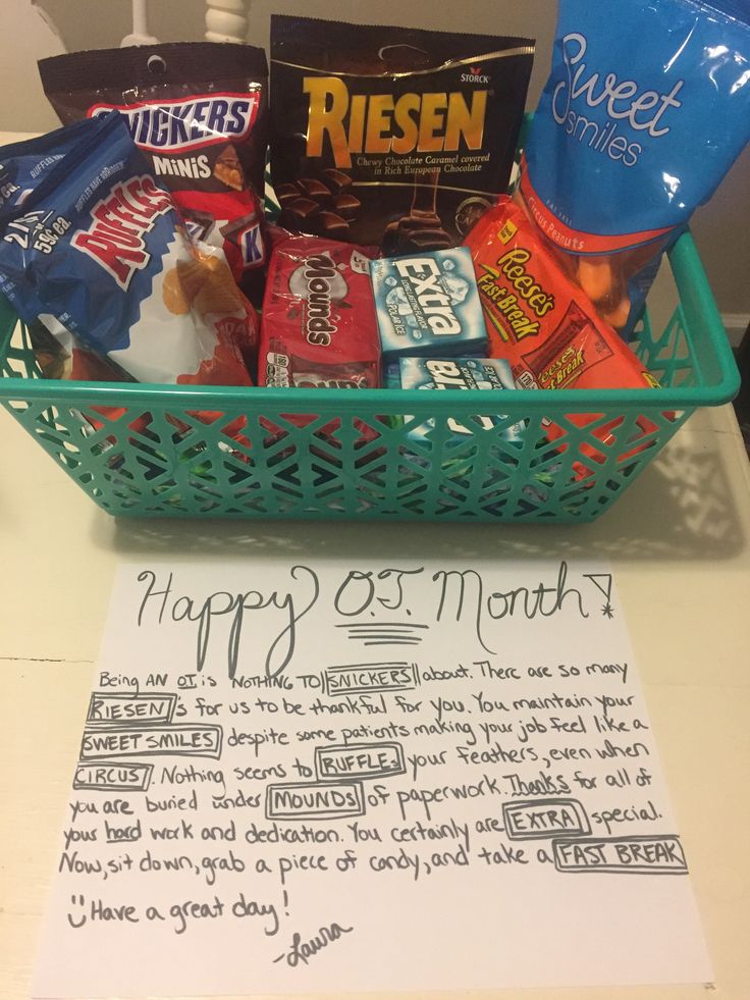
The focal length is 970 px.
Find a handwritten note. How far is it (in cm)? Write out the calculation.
Position in the image: (365, 789)
Edges: (69, 799), (660, 784)
Size in the image = √((660 − 69)² + (799 − 784)²) = 591 px
Real size ≈ 20.5 cm
Distance = focal length × real size / size in the image = 970 × 20.5 / 591 = 33.6 cm
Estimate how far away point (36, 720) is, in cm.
35.0
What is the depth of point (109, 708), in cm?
35.2
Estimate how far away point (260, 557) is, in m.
0.390
